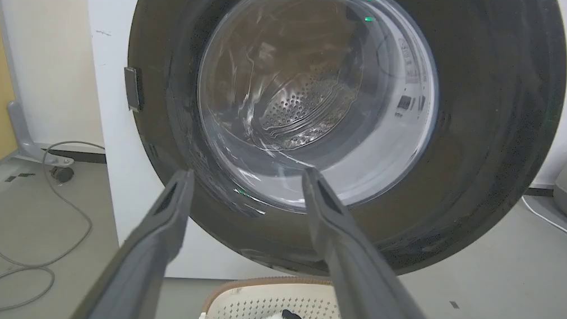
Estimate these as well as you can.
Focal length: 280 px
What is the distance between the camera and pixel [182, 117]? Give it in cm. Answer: Maybe 41.0 cm.
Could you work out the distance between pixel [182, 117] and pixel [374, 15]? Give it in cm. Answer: That's roughly 31.9 cm.
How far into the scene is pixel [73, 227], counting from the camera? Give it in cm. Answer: I'd say 70.9 cm.
